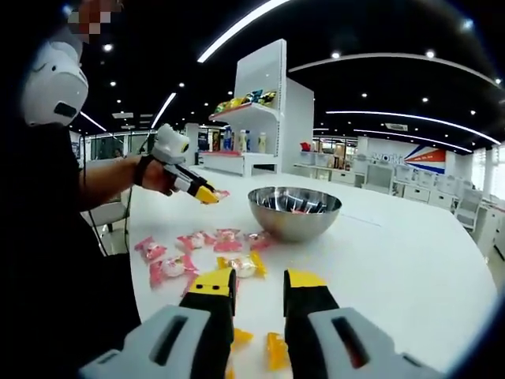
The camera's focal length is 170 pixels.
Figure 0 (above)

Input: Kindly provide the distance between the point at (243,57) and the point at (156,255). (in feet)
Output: 11.4
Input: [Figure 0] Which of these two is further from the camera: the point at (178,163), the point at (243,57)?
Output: point at (243,57)
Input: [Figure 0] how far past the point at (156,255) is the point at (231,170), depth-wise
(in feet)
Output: 3.4
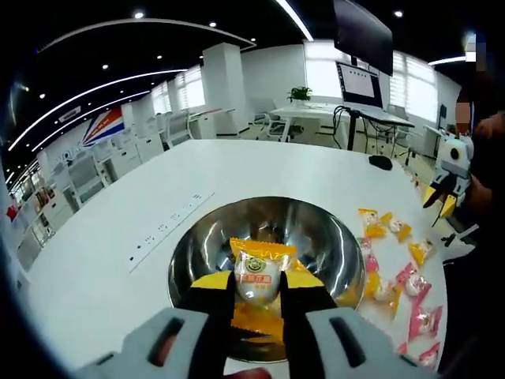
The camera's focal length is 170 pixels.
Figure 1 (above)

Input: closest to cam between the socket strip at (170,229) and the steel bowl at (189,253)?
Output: steel bowl
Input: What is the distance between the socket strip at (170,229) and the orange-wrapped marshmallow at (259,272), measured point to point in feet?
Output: 1.0
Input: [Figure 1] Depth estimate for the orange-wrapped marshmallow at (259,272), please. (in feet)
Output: 0.3
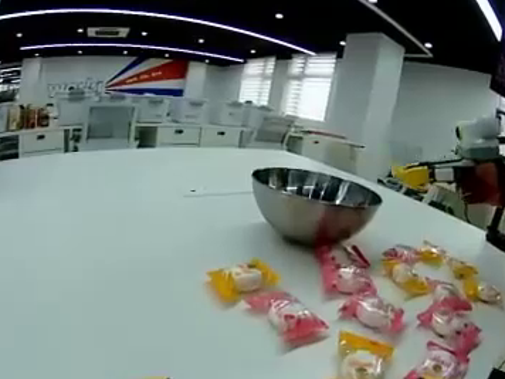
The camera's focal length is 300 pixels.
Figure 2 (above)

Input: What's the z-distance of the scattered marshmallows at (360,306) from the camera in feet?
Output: 0.9
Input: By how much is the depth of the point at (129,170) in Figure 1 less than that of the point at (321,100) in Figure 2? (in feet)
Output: 12.6
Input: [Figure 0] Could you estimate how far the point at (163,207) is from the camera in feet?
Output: 1.6
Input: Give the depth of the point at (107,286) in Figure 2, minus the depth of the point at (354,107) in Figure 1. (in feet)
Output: -1.0
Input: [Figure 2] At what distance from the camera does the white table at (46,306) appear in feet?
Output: 0.8
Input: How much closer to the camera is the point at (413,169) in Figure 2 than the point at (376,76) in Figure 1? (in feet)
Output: 0.6
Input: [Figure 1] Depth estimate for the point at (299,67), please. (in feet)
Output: 11.3
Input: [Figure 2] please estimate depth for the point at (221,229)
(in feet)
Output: 1.5
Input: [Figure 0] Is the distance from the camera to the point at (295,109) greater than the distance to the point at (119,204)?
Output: Yes
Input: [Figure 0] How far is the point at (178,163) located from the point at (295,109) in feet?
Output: 10.7
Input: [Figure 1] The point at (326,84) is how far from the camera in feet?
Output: 11.3
